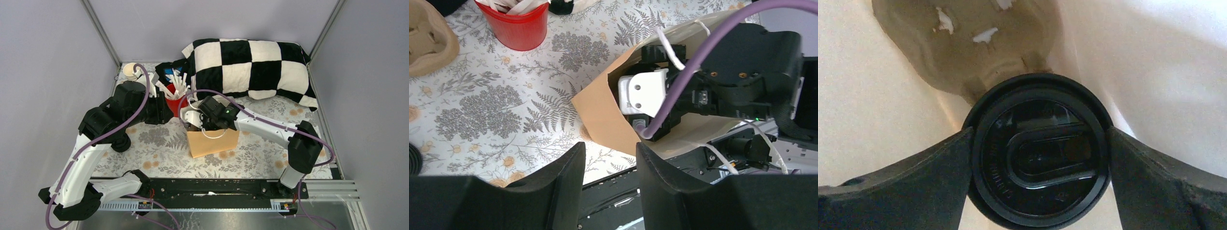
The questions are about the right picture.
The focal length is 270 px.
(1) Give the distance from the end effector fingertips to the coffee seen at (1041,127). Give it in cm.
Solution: About 0.6 cm straight-line.
